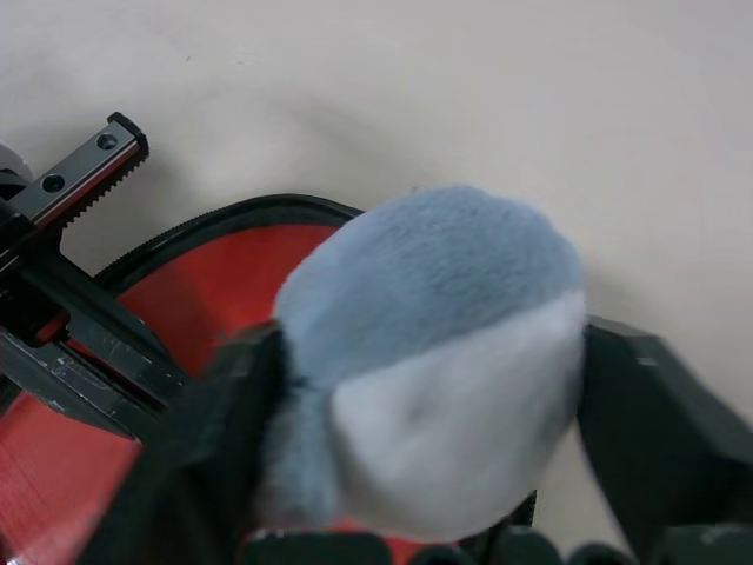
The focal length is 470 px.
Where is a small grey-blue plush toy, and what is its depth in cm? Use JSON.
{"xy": [432, 323], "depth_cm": 7.7}
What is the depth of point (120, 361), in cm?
13.3
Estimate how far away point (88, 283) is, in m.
0.14
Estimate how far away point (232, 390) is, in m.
0.07
